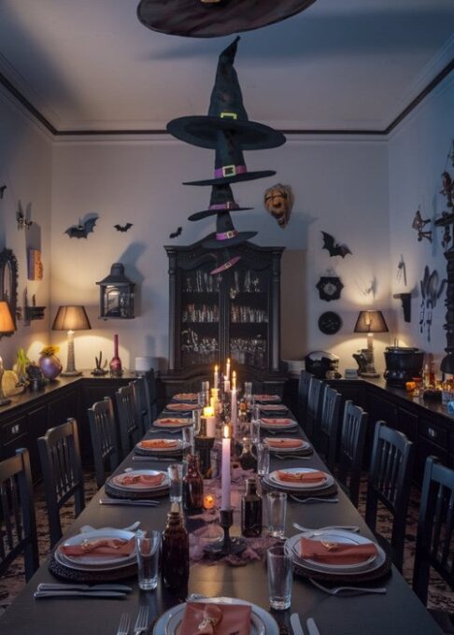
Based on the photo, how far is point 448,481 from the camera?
172 cm

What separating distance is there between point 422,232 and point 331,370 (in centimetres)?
147

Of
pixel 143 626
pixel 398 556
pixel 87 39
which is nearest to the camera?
pixel 143 626

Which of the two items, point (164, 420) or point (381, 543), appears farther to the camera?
point (164, 420)

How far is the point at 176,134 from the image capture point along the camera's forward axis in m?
3.07

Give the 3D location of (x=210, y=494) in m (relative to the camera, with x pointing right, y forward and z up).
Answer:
(-0.06, 2.02, -0.63)

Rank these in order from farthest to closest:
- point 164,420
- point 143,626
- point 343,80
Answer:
point 343,80
point 164,420
point 143,626

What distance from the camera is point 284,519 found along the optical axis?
63.7 inches

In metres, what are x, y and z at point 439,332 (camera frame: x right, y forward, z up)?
(1.69, 4.50, -0.12)

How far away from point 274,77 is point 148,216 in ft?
6.02

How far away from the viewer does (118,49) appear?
4.12 meters

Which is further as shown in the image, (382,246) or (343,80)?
(382,246)

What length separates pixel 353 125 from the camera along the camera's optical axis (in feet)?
18.5

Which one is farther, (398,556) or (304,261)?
(304,261)

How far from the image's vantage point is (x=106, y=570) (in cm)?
140

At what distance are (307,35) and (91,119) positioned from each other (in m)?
2.48

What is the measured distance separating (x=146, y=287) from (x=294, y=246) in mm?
1541

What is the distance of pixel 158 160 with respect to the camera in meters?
5.72

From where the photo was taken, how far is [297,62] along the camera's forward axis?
4.36 meters

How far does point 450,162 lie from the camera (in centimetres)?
429

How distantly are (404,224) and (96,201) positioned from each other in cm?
301

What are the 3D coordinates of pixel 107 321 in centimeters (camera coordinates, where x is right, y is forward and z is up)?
(-119, 565, -4)

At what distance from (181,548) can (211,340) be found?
404 cm
